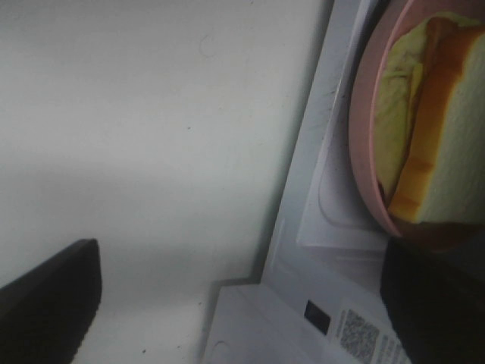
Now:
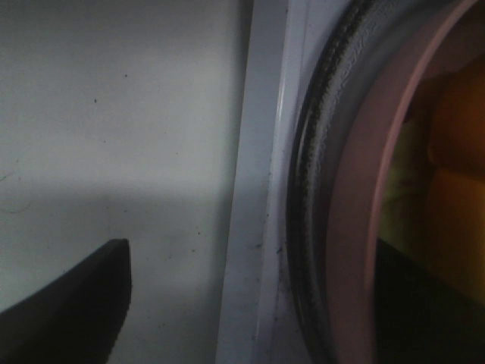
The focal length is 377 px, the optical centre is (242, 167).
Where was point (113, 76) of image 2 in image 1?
out of view
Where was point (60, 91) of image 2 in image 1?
out of view
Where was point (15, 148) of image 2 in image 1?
[215, 18]
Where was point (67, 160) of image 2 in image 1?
[236, 31]
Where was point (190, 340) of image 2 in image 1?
[278, 155]
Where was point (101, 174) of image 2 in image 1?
[251, 44]
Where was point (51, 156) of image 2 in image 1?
[230, 27]
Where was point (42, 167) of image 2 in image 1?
[225, 32]
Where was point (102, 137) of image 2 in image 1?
[255, 22]
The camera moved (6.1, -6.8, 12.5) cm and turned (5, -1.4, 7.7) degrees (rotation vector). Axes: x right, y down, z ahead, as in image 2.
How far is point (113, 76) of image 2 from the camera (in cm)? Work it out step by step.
Match in image 1: out of view, so can't triangulate
Estimated depth: about 15.8 cm
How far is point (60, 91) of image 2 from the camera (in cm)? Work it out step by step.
Match in image 1: out of view, so can't triangulate
Estimated depth: about 15.0 cm
